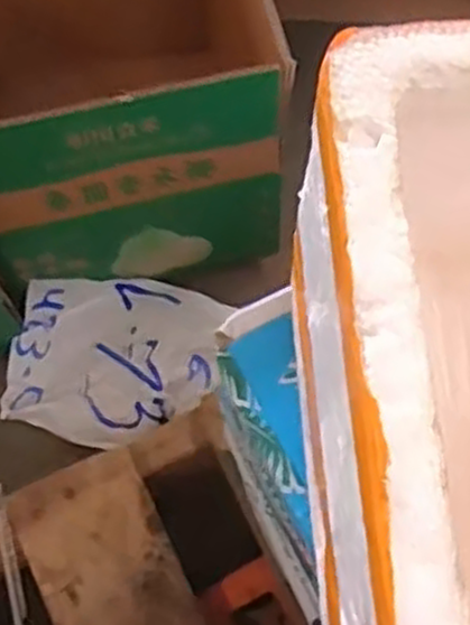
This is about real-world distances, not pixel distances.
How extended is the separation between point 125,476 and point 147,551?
0.064 m

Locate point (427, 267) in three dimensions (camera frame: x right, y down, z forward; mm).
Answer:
(84, -20, 381)

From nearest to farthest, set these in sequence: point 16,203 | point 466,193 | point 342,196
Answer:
point 342,196 < point 466,193 < point 16,203

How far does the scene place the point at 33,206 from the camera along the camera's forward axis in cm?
71.8

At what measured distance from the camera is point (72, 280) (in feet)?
2.832

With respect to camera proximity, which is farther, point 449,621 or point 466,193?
point 466,193

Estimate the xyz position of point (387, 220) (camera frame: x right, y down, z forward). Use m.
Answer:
(0.045, -0.027, 0.258)

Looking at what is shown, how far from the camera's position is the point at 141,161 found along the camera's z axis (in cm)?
71.5

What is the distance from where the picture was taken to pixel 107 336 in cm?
87.0

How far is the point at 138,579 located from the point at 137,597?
0.046 ft

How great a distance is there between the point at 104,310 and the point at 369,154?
630 mm

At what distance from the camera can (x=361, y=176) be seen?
26.3 cm

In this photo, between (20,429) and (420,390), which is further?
(20,429)

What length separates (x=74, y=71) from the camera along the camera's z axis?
0.989 m

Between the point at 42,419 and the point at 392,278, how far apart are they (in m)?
0.660

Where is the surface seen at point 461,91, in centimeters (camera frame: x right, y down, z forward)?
(7.3, -7.1, 28.1)

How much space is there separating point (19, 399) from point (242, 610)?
0.304m

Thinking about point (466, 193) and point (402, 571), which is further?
point (466, 193)

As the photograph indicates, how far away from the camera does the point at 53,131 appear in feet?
2.120

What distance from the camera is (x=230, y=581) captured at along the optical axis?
2.436 feet

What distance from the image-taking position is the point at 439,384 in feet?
1.260

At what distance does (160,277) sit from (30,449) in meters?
0.213

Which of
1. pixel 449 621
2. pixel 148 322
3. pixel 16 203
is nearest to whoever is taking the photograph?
pixel 449 621
